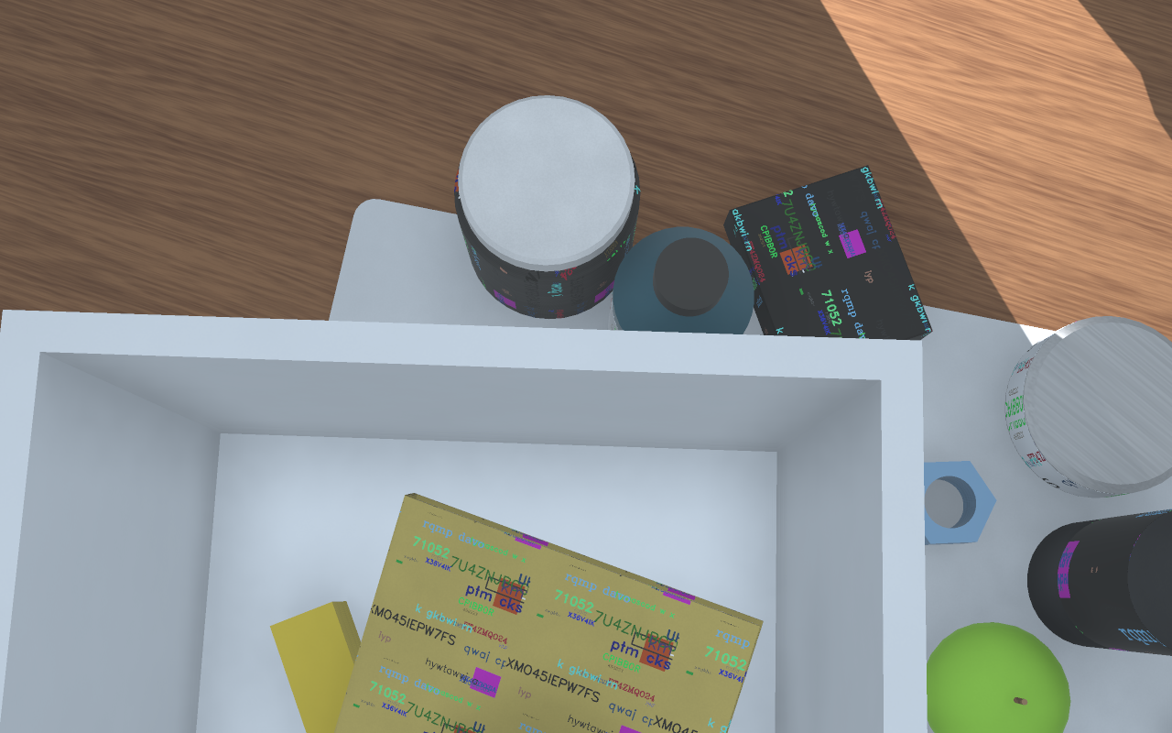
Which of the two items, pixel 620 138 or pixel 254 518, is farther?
pixel 254 518

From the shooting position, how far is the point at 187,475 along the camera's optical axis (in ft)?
1.90

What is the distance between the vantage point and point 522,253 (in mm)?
546

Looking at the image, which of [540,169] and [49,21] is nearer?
[540,169]

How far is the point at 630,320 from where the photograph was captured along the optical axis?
0.55 metres

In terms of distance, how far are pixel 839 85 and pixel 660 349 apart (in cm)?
30.7

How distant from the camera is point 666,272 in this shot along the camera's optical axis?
520 millimetres

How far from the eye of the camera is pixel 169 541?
558 mm

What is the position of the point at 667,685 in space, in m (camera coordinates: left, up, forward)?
(-0.033, -0.128, 0.515)

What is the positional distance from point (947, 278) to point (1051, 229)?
60mm

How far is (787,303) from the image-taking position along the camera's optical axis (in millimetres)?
620

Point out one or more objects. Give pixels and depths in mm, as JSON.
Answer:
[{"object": "jar", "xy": [547, 205], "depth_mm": 550}, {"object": "nut", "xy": [971, 498], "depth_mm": 618}]

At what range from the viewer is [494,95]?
2.189ft

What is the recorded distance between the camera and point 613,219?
54.9cm

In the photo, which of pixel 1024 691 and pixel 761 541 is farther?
pixel 761 541

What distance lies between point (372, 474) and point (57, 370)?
0.709 feet

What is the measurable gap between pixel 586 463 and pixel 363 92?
0.22 metres

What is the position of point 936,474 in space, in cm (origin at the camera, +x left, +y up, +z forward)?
(-16.7, -5.1, 61.4)
